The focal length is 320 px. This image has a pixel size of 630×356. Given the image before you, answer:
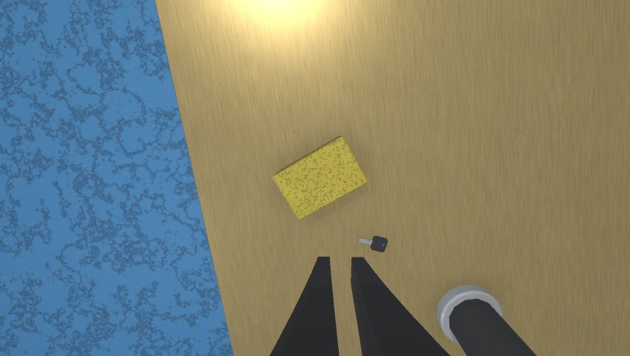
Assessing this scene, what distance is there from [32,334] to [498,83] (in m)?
2.083

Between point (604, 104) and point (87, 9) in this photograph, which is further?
point (87, 9)

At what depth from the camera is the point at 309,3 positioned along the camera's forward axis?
1.321 ft

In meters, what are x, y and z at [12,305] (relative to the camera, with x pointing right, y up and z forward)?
(-1.395, -0.587, 1.459)

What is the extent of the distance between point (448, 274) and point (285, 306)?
248 mm

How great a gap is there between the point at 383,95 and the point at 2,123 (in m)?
1.640

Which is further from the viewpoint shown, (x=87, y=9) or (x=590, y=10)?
(x=87, y=9)

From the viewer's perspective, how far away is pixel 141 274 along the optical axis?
4.656 ft

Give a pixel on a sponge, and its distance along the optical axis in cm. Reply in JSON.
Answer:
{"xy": [319, 178], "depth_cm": 40.9}

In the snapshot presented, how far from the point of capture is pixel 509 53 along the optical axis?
1.346 feet

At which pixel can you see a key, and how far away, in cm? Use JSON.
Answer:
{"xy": [376, 243], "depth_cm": 45.8}

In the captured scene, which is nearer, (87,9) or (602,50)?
(602,50)

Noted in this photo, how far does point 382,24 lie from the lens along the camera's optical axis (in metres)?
0.406

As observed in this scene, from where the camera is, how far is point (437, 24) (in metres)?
0.405

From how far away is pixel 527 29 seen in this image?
404 millimetres

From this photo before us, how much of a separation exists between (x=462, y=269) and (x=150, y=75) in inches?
51.07

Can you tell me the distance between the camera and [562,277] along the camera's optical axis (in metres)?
0.467

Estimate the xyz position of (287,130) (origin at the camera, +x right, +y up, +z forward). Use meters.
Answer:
(-0.037, 0.065, 0.433)

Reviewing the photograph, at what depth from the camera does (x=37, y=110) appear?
1.291m
